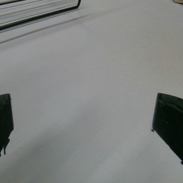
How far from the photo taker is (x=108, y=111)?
0.559 ft

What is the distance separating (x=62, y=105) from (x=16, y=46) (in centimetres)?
10.2

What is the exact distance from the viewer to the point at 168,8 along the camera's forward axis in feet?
1.25

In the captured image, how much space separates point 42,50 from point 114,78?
0.10 m

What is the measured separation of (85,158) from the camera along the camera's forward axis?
0.14 metres

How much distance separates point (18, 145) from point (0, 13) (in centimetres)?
20.8

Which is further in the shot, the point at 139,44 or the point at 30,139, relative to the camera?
the point at 139,44

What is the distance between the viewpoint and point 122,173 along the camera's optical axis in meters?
0.14

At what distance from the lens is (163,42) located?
282 mm

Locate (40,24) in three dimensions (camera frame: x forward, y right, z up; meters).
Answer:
(0.236, -0.076, 0.100)

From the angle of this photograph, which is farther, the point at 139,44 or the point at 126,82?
the point at 139,44

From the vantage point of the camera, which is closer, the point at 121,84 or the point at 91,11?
the point at 121,84

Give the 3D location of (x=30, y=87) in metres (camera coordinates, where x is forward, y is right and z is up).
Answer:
(0.163, -0.063, 0.004)

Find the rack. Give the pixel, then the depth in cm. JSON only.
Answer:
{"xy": [10, 18], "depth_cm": 22.8}

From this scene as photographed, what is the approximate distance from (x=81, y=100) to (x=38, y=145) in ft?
0.20

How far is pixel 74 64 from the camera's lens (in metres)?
0.20

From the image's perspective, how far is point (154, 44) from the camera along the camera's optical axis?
27.2 centimetres

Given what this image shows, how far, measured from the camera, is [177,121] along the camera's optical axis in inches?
3.31
